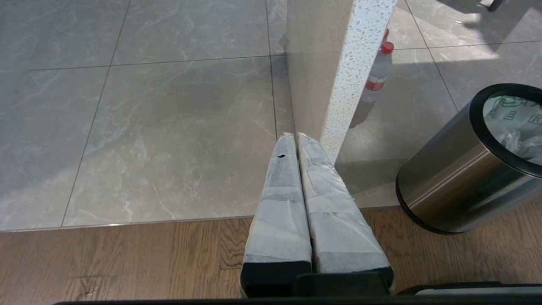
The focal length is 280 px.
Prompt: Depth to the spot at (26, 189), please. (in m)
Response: Around 0.826 m.

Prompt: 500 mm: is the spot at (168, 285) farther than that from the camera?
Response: Yes.

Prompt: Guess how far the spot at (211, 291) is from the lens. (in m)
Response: Around 0.679 m.

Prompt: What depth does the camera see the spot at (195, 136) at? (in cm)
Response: Around 90.1 cm.

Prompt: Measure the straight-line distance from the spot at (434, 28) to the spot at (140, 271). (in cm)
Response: Around 136.0 cm.

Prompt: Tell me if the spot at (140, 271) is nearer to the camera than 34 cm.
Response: No.

